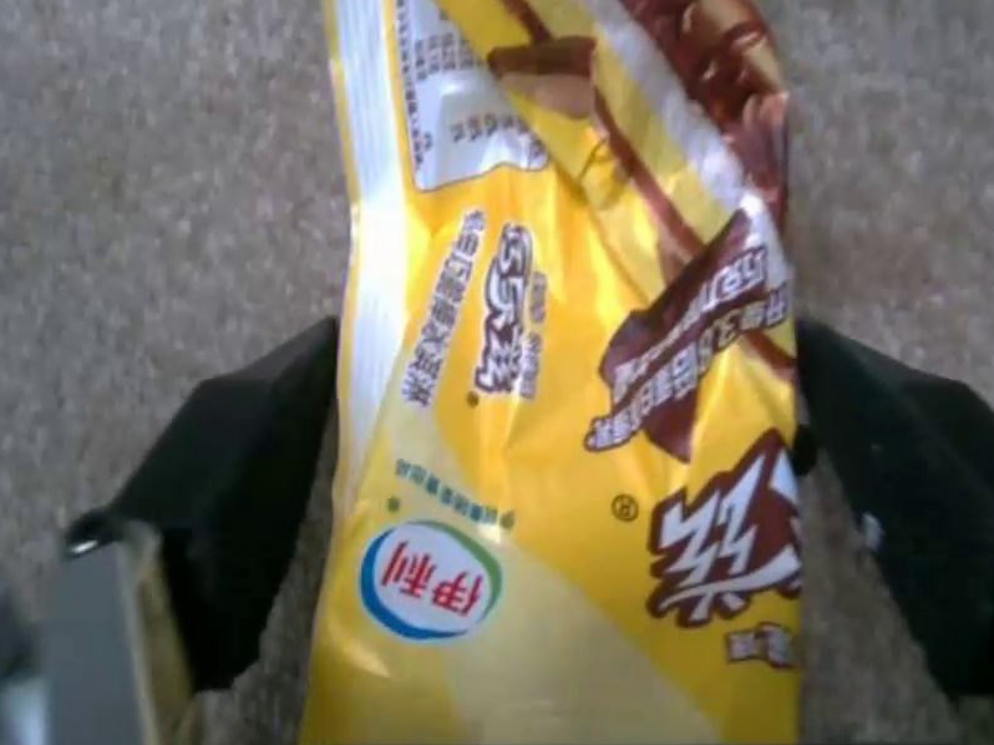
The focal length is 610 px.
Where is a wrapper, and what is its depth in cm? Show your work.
Pixel: (561, 373)
Opposite edges: (343, 325), (792, 325)
Apparent size = 792 - 343 = 449 px
Physical size ≈ 8.0 cm
Distance from the camera = focal length * physical size / apparent size = 610 * 8.0 / 449 = 10.9 cm
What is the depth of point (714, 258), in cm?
9.8
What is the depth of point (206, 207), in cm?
13.5
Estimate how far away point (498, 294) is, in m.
0.111
